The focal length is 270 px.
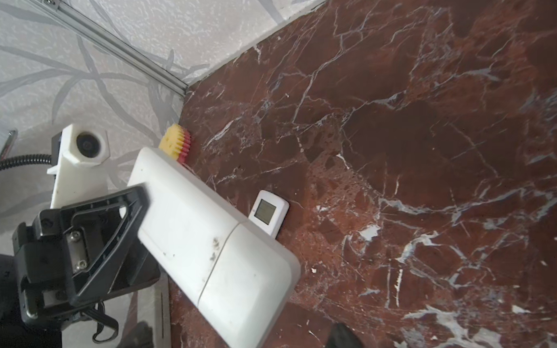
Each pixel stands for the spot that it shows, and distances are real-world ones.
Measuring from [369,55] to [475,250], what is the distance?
0.253 meters

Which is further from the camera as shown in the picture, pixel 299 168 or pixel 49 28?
pixel 49 28

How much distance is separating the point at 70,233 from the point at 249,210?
287mm

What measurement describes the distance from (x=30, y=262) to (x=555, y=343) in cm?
35.6

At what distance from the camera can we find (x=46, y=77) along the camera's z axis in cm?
56.8

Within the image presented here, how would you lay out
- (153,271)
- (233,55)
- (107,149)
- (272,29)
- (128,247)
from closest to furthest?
(128,247) → (153,271) → (107,149) → (272,29) → (233,55)

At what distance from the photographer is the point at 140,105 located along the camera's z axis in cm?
73.6

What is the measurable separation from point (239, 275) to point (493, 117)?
0.273m

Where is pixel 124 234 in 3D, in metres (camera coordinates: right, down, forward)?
(-0.098, 0.036, 0.161)

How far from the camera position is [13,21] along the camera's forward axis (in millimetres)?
527

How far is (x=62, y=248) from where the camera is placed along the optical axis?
0.571 ft

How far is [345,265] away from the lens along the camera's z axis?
31.4 cm

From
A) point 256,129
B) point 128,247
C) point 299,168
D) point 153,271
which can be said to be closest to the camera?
point 128,247

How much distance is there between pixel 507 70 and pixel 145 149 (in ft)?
1.061

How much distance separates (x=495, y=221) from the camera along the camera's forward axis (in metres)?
0.253

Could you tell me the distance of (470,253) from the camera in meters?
0.255

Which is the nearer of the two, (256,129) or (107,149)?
(107,149)

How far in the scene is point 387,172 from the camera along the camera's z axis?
322 millimetres

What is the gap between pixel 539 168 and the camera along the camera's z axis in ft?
0.818

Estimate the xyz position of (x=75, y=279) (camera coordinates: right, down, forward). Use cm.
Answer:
(-13.7, 6.7, 16.4)

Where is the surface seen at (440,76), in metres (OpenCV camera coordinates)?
(0.168, -0.097, 0.322)

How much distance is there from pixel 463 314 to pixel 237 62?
56.6 cm

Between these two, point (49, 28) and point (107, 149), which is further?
point (49, 28)
